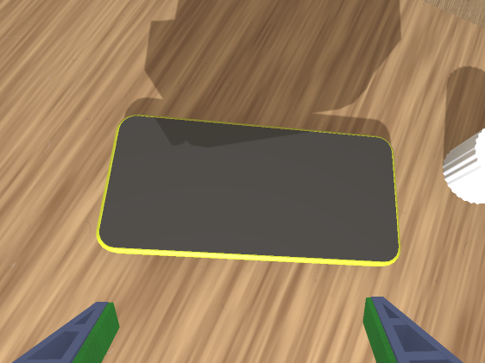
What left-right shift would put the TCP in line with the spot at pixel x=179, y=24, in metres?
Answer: I'd say 0.046 m to the left.
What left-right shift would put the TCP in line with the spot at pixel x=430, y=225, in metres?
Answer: I'd say 0.101 m to the right.
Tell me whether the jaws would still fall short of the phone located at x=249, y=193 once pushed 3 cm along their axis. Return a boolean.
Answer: True
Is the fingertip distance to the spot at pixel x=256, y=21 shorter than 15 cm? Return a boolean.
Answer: False
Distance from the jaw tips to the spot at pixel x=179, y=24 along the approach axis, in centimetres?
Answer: 15.3 cm.
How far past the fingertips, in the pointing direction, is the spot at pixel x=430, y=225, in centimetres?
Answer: Estimated 8.1 cm.
